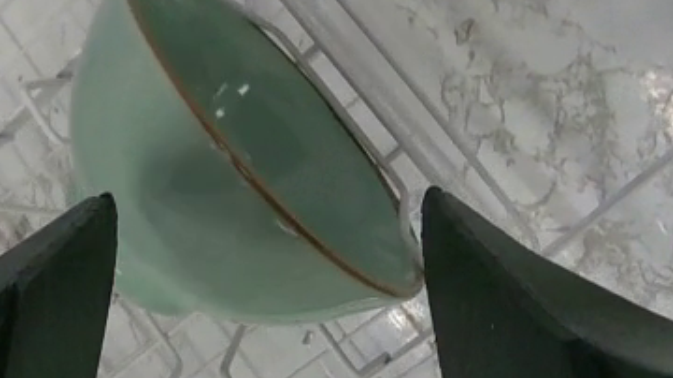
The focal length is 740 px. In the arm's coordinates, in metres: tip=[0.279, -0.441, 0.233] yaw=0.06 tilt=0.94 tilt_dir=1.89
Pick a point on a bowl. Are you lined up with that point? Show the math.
Bowl: at (258, 216)
Where the gripper would land if it went straight down: (268, 208)
Error right in the image ~ -0.002 m
Error up in the image ~ -0.002 m
Image right, in the arm's axes = (cos(yaw), sin(yaw)) = (cos(0.06), sin(0.06)) = (0.998, 0.060)
Image up, in the arm's axes = (-sin(yaw), cos(yaw)) = (-0.060, 0.998)
Move = error right * image right + error up * image up = -0.002 * (0.998, 0.060) + (-0.002) * (-0.060, 0.998) = (-0.002, -0.002) m
New position = tip + move = (0.279, -0.441) + (-0.002, -0.002) = (0.277, -0.443) m
Distance to move = sqrt((-0.002)**2 + (-0.002)**2) = 0.003 m
Lined up (within 0.02 m)? 0.003 < 0.02, so yes
